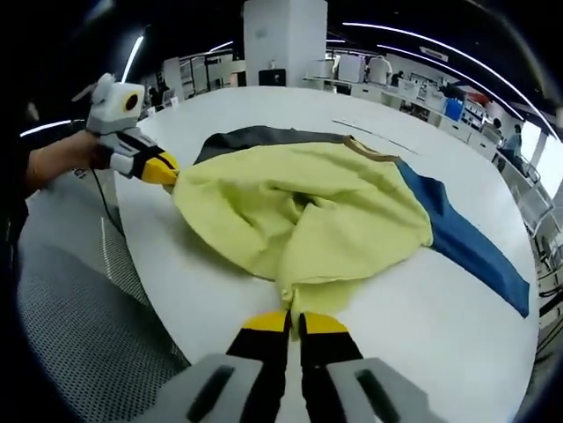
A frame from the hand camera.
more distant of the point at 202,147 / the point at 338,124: point at 338,124
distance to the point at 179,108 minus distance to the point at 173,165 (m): 0.683
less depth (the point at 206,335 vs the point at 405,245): point at 206,335
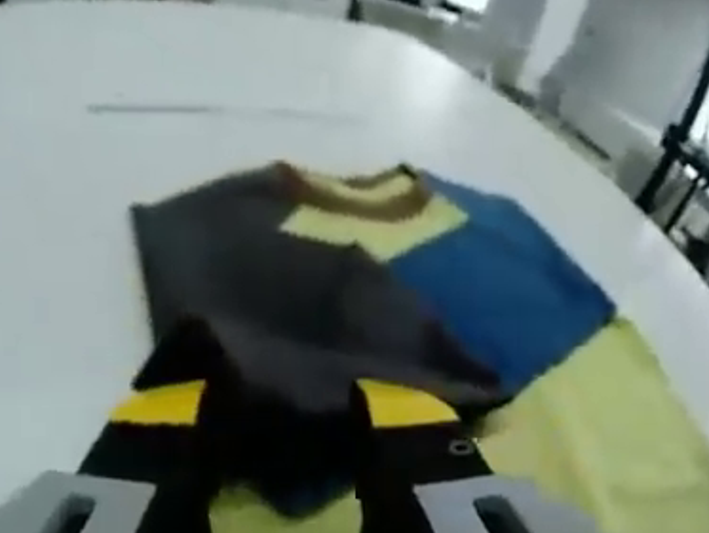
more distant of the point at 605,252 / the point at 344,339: point at 605,252
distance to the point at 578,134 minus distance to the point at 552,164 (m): 3.404
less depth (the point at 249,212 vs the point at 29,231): point at 29,231
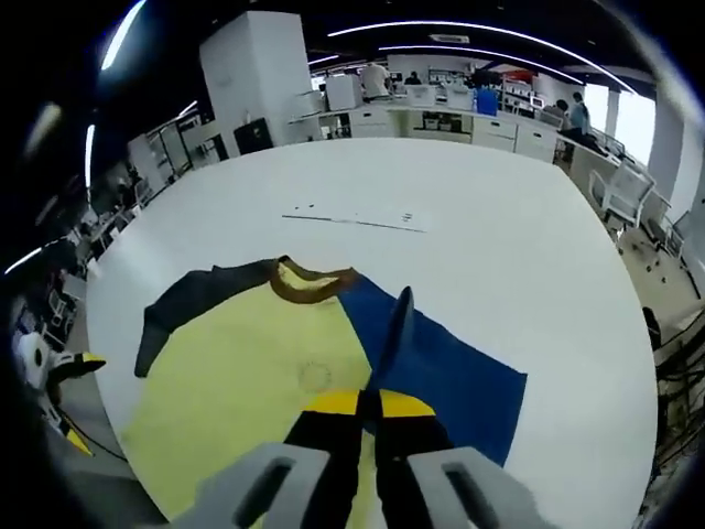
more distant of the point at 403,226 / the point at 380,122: point at 380,122
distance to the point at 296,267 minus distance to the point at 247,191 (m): -0.274
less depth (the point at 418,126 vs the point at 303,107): point at 303,107
